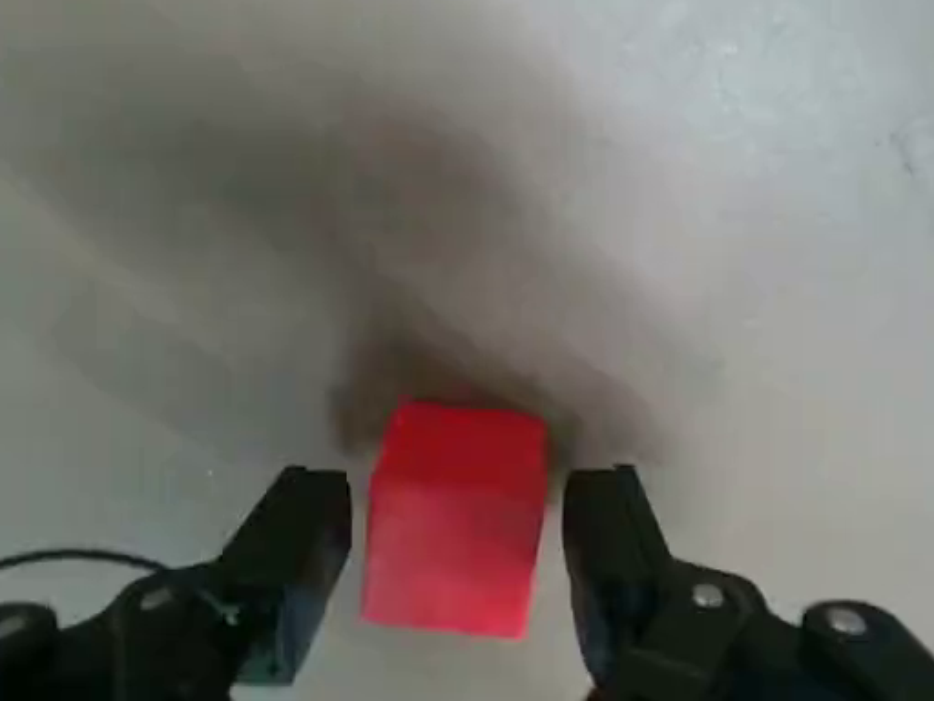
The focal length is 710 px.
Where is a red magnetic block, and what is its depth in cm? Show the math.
Location: (460, 473)
Endpoints: (444, 631), (467, 409)
Size in the image = √((467 - 444)² + (631 - 409)²) = 223 px
Real size ≈ 4.6 cm
Depth = focal length × real size / size in the image = 710 × 4.6 / 223 = 14.6 cm
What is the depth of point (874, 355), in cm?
16.5
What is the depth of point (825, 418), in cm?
17.0
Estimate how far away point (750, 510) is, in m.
0.18
